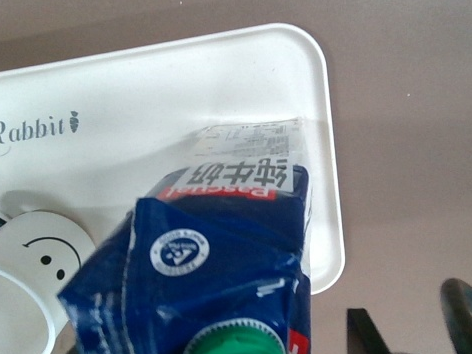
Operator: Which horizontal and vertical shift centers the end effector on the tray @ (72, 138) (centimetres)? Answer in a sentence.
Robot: To point right at the tray @ (72, 138), I need to shift 13.4 centimeters left and 7.2 centimeters up.
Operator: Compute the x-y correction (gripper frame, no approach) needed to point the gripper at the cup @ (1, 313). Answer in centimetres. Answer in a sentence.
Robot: The alignment correction needed for the cup @ (1, 313) in the gripper frame is 18.4 centimeters left and 5.9 centimeters down.
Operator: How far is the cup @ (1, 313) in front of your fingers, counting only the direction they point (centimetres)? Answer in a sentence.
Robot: The fingertips would draw level with the cup @ (1, 313) after a forward move of 12.2 centimeters.
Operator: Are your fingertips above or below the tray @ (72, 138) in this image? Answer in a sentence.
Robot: The fingertips appear below the tray @ (72, 138) in the image.
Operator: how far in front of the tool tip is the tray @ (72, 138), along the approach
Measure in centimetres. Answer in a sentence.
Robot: The forward distance from the fingertips along the tool axis to the tray @ (72, 138) is 14.7 centimeters.
